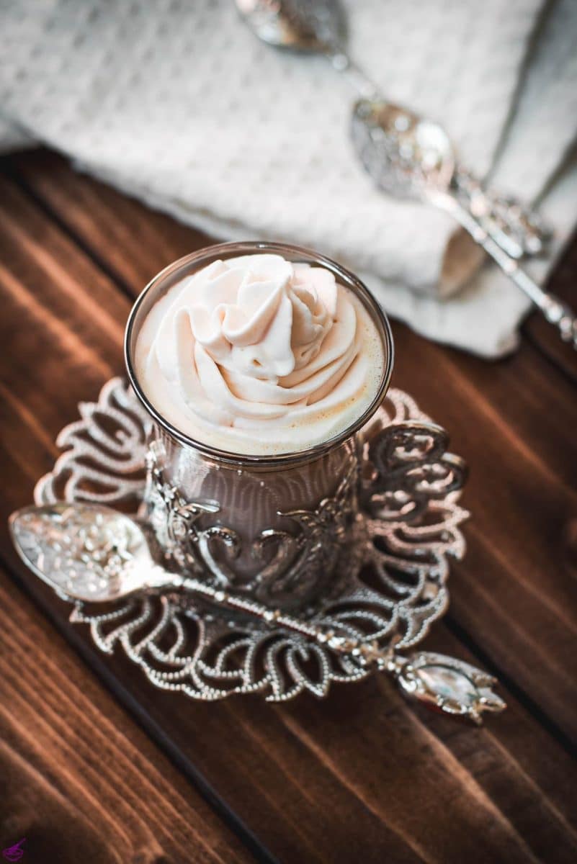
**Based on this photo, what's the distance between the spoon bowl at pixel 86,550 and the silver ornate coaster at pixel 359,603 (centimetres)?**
7.2

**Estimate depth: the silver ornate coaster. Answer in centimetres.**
31.9

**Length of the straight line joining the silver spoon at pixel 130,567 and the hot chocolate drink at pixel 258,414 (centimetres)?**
6.8

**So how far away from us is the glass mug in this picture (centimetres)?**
27.6

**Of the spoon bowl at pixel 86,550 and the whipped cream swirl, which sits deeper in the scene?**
spoon bowl

